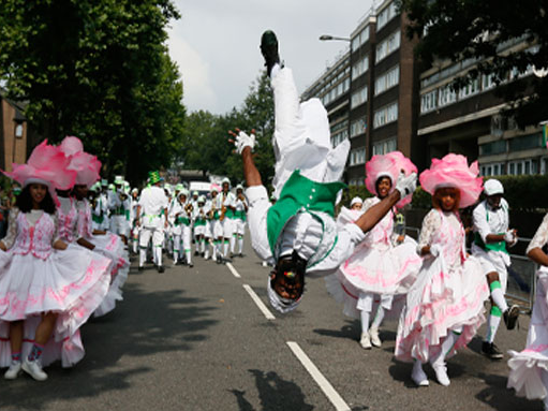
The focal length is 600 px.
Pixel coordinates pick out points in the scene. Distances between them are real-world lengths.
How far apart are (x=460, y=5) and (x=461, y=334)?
10.1 m

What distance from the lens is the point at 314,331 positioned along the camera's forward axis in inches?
326

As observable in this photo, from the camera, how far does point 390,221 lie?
797 centimetres

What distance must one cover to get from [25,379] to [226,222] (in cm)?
1295

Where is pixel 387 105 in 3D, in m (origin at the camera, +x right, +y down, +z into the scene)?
(9.47, -8.30, 50.19)

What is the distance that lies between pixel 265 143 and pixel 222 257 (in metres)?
34.4

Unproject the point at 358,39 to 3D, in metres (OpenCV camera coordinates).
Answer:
(8.29, -16.25, 58.99)

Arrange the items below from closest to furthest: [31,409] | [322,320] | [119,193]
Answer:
1. [31,409]
2. [322,320]
3. [119,193]

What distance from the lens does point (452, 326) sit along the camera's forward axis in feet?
19.0

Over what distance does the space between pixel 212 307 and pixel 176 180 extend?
3145 centimetres

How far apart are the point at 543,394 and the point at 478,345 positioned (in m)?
3.24

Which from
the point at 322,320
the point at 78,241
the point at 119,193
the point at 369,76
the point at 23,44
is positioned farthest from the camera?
the point at 369,76

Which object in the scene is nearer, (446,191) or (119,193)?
(446,191)

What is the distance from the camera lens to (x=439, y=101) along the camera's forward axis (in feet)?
130

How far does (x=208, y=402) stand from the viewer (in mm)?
5170

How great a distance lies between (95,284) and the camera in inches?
255

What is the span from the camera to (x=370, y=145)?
179ft

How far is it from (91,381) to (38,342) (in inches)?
26.3

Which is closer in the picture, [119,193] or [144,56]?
[119,193]

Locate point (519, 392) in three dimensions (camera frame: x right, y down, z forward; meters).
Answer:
(2.04, 1.55, 4.99)

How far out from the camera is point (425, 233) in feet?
20.6

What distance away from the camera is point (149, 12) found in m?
25.1
